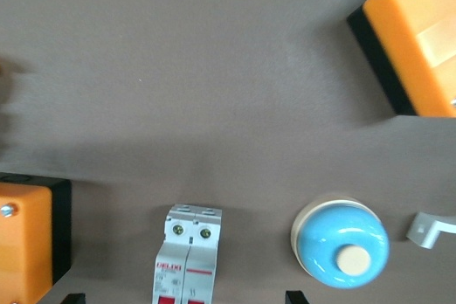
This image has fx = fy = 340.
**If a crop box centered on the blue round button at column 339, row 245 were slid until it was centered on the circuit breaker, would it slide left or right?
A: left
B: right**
A: left

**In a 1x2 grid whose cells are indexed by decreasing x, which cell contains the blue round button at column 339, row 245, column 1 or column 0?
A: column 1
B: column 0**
B: column 0

